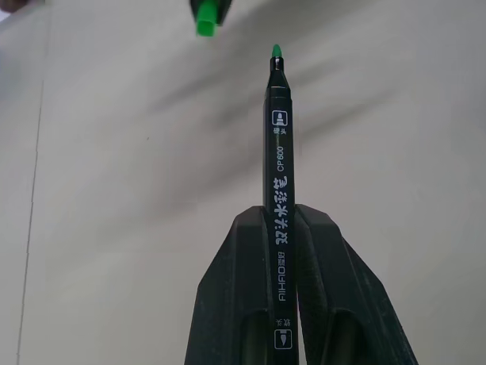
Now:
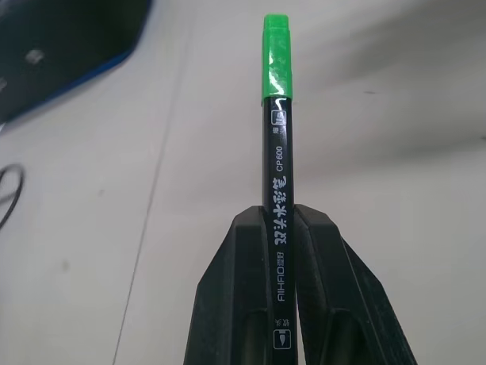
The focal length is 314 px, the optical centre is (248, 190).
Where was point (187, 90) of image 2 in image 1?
[50, 144]
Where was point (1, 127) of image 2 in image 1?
out of view
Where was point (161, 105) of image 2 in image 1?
[24, 164]
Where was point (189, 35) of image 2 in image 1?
[42, 91]
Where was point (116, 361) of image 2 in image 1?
out of view
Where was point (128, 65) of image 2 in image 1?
out of view
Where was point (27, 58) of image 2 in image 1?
out of view
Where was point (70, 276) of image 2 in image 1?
out of view
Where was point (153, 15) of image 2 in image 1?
out of view
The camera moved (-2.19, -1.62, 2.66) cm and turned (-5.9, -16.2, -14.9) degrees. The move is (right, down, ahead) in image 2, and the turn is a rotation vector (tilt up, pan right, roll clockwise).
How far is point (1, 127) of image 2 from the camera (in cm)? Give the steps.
Same point in image 1: out of view, so can't triangulate
Depth by eye ≈ 57.0 cm
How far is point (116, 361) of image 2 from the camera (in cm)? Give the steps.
Same point in image 1: out of view, so can't triangulate
Depth by eye ≈ 20.8 cm
